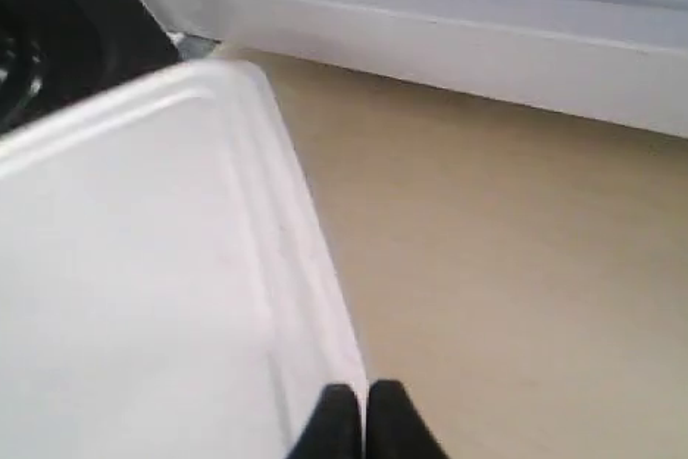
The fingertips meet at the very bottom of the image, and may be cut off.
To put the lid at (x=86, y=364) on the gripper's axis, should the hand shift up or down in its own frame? Down.
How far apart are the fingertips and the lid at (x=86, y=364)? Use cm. 13.4 centimetres.
